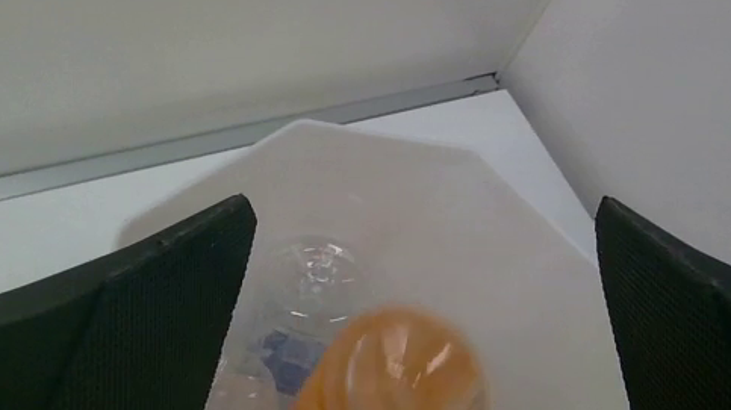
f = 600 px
Along the approach direction, how far is the bin at pixel (491, 226) past the fingertips in centimeters? Answer: 7.8cm
Along the approach direction, how far is the blue label at pixel (283, 339) past the fingertips in centimeters? Answer: 5.0cm
Looking at the image, does the blue label at pixel (283, 339) sit to the right of the end effector? Reply YES or NO. Answer: NO
teleop check: sideways distance from claw to the bin at pixel (491, 226) in centimeters? Answer: right 2.9cm
